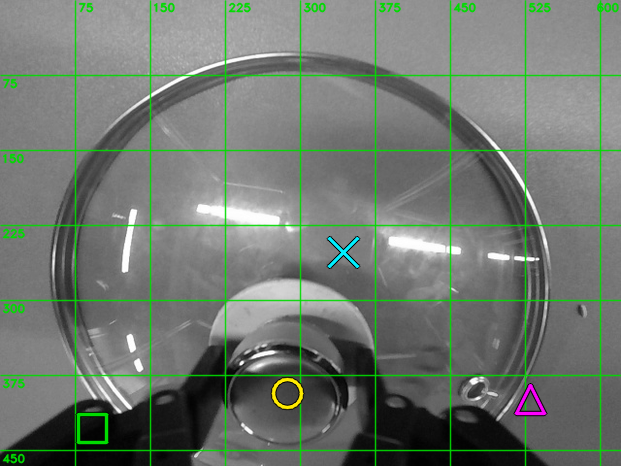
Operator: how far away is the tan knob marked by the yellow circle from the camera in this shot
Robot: About 13.3 centimetres.
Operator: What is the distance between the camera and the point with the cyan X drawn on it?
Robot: About 18.1 centimetres.
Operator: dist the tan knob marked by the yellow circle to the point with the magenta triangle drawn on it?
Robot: About 15.1 centimetres.
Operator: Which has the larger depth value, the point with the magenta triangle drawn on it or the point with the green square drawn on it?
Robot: The point with the magenta triangle drawn on it.
